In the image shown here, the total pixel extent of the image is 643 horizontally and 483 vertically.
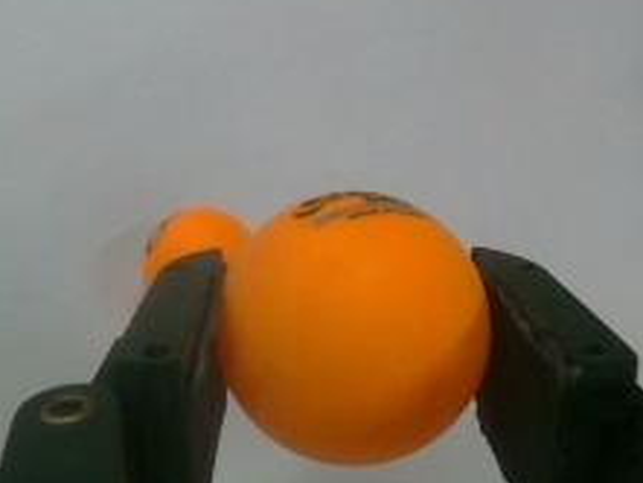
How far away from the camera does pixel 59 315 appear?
0.704ft

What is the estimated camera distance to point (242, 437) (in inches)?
8.20

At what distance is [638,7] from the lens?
0.39m

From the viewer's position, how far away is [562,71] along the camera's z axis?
0.34 meters

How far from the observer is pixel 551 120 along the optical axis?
322 mm

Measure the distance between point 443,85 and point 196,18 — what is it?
4.88 inches

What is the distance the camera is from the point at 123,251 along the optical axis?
23.3 centimetres

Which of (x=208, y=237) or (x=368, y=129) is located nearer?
(x=208, y=237)

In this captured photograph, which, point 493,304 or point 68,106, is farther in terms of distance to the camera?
point 68,106

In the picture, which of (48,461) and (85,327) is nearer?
(48,461)

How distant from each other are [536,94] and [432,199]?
97 millimetres

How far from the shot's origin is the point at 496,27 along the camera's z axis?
349mm

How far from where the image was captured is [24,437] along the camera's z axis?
0.06m

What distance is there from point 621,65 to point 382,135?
0.16 meters

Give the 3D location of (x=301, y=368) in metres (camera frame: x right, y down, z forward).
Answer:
(-0.002, 0.014, 0.070)

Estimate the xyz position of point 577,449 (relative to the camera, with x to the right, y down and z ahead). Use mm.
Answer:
(26, 21, 65)

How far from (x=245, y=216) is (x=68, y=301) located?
0.07 meters

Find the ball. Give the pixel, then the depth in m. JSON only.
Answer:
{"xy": [353, 330], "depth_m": 0.068}
